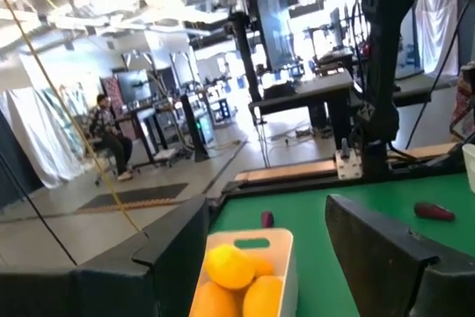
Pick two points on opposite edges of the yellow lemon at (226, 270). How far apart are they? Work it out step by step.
Real size ≈ 4.9 cm
Endpoints: (219, 284), (239, 249)
Apparent size = √((239 - 219)² + (284 - 249)²) = 40 px
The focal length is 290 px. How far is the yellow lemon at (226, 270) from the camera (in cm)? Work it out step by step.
Distance = focal length × real size / apparent size = 290 × 4.9 / 40 = 35.5 cm
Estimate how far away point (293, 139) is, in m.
3.70
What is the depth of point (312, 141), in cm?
345.7
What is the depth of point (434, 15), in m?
4.64
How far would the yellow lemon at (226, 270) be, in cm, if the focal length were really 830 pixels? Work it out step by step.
Distance = focal length × real size / apparent size = 830 × 4.9 / 40 = 101.7 cm
